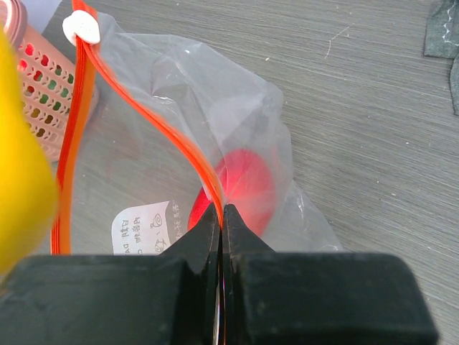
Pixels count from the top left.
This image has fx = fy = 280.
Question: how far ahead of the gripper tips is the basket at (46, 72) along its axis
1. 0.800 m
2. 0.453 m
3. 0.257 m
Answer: 3

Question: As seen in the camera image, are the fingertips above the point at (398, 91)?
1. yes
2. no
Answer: 2

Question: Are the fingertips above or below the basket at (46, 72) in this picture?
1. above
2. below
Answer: 2

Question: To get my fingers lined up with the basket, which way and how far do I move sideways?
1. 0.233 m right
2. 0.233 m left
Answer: 2

